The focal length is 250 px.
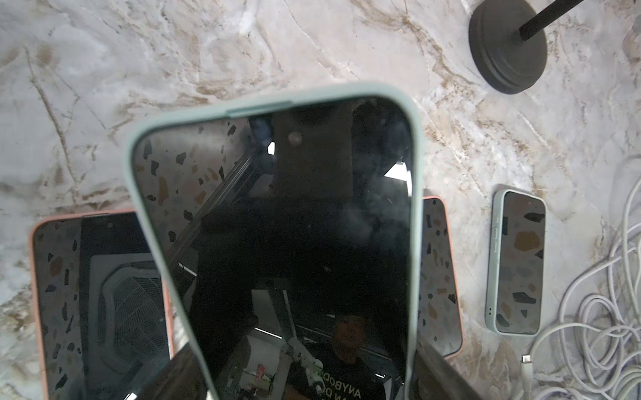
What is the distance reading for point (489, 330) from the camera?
0.279 meters

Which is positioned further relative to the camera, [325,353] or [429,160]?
[429,160]

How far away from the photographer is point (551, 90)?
0.357 meters

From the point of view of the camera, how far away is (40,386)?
14.7 cm

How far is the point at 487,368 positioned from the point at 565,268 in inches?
6.63

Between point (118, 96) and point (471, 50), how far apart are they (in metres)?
0.361

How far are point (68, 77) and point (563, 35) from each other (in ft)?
1.865

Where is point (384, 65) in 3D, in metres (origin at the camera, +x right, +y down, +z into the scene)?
(0.065, -0.128, 0.266)

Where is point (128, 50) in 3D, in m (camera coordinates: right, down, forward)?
(-0.145, -0.105, 0.184)

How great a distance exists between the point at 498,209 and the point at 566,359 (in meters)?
0.193

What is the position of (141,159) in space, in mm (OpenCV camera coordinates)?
(-43, -9, 58)

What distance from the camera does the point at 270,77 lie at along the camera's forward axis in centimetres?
22.1

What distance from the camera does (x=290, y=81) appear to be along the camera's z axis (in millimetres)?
227

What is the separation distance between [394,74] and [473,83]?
0.354 ft

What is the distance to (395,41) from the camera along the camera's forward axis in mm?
274

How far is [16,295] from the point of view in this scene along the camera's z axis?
0.147 meters

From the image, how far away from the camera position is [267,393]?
0.257ft

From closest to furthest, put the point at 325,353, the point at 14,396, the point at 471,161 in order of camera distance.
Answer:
the point at 325,353 → the point at 14,396 → the point at 471,161

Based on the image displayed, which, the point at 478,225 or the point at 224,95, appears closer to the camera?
the point at 224,95

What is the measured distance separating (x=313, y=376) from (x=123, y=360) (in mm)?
159

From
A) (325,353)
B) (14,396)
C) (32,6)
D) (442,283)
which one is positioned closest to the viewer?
(325,353)

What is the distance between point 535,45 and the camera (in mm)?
322

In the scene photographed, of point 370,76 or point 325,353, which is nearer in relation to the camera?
point 325,353
